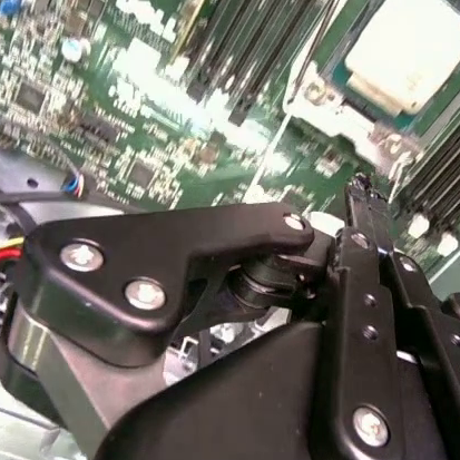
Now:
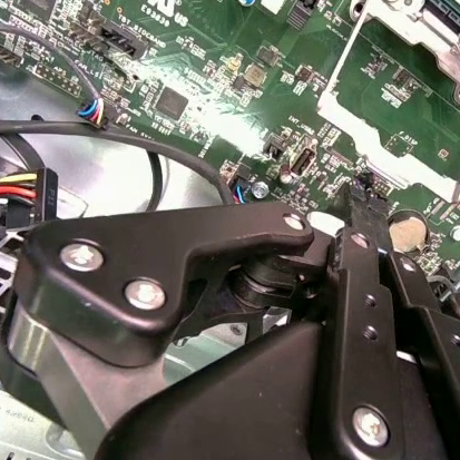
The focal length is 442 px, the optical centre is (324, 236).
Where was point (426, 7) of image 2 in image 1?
[345, 102]
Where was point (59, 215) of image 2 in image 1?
hidden
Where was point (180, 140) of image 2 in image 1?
[150, 203]
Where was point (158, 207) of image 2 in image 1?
hidden
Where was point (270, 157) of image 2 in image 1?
hidden
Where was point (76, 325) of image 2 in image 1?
on the gripper
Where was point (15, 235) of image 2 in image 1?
hidden
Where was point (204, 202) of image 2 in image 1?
hidden
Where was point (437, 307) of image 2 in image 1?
on the gripper
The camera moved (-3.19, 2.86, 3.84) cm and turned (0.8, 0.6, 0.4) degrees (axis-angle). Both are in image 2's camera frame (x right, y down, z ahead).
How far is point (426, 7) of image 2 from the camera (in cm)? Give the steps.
Match in image 1: (345, 102)
Lens distortion: small
Corrected for the turn = (345, 102) rotated by (-0.8, -0.6, -0.4) degrees = (339, 109)
Disparity in y = 109 - 7 = 102 px
Pixels from centre = 109 - 236 = -127 px
Depth = (focal length * move down - pixels from centre * move ahead) / disparity = (442 * 2.86 - (-127) * 3.84) / 102 = (1264.12 - (-487.68)) / 102 = 1751.8 / 102 = 17.2 cm
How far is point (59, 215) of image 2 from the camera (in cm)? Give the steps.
Match in image 1: hidden, so can't triangulate
Estimated depth ≈ 22.0 cm
